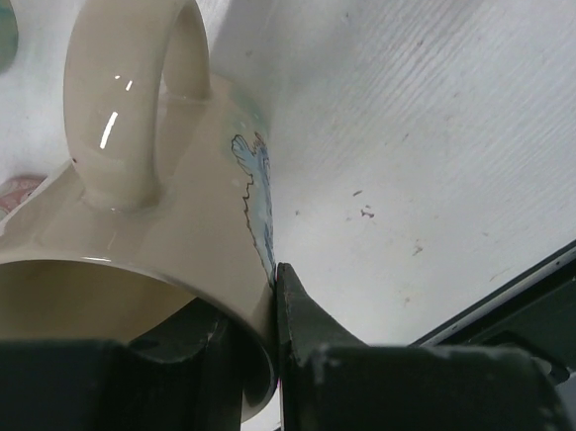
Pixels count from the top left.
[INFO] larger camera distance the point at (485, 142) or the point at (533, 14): the point at (485, 142)
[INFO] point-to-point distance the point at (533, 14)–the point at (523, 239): 12.6 cm
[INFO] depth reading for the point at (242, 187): 12.0 cm
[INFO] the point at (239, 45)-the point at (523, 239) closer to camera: the point at (239, 45)
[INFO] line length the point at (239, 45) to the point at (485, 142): 13.2 cm
